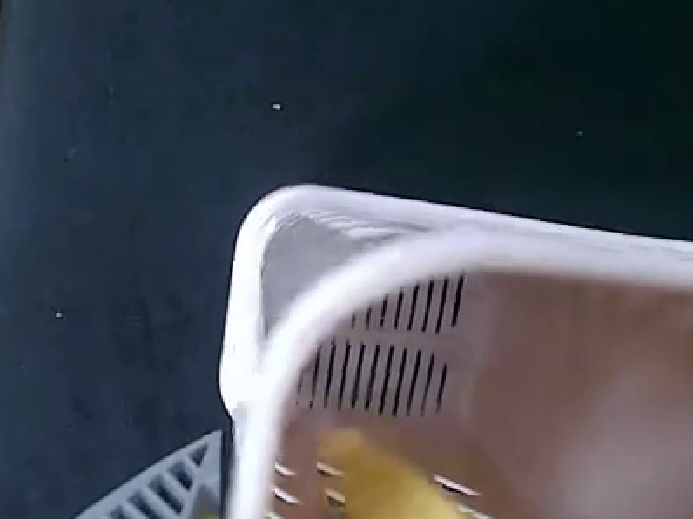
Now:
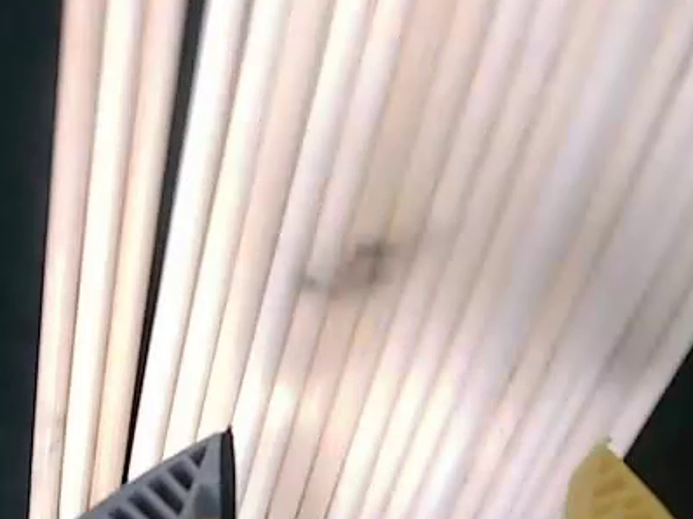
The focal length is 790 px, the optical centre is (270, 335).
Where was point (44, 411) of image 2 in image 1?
out of view
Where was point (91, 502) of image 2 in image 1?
out of view
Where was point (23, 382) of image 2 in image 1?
out of view
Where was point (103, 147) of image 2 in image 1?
out of view
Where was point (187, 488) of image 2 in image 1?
on the gripper
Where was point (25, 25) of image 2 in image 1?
out of view
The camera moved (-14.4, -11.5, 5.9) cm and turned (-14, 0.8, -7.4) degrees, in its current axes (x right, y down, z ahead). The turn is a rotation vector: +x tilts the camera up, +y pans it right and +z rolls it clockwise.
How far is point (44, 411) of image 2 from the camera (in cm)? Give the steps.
Same point in image 1: out of view, so can't triangulate
Depth by eye ≈ 14.1 cm
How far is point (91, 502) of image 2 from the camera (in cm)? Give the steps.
Same point in image 1: out of view, so can't triangulate
Depth by eye ≈ 14.8 cm
